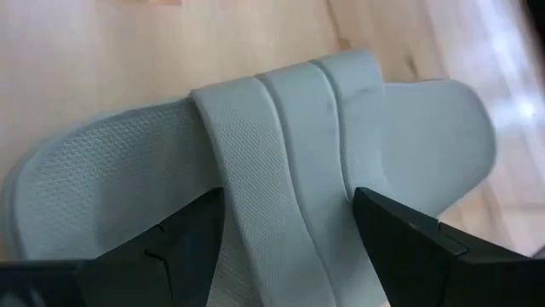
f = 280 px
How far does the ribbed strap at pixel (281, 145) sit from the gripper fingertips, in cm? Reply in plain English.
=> The gap from the gripper tips to the ribbed strap at pixel (281, 145) is around 2.5 centimeters.
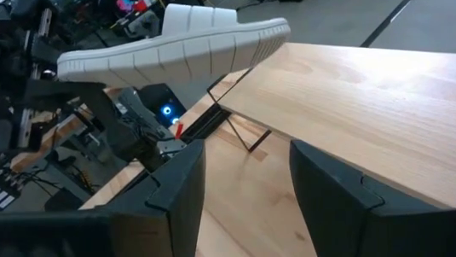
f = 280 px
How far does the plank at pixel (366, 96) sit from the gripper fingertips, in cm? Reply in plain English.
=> The gap from the gripper tips to the plank at pixel (366, 96) is around 30.2 centimeters.
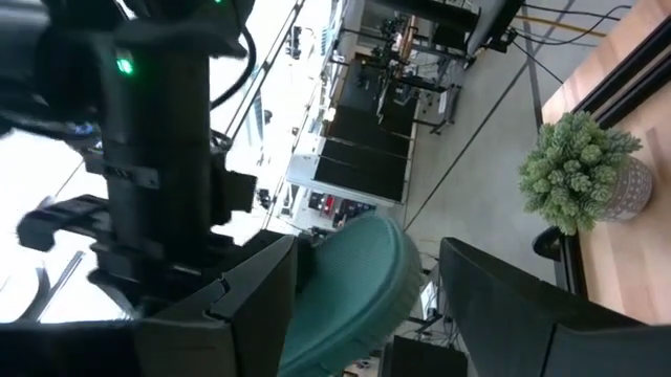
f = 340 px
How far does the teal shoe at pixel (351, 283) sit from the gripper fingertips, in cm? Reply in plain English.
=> The gap from the gripper tips to the teal shoe at pixel (351, 283) is around 7.1 centimeters.
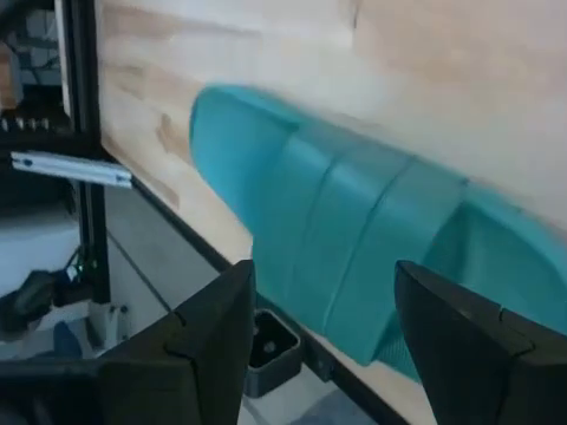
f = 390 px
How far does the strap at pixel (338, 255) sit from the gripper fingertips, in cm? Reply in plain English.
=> The gap from the gripper tips to the strap at pixel (338, 255) is around 4.8 centimeters.
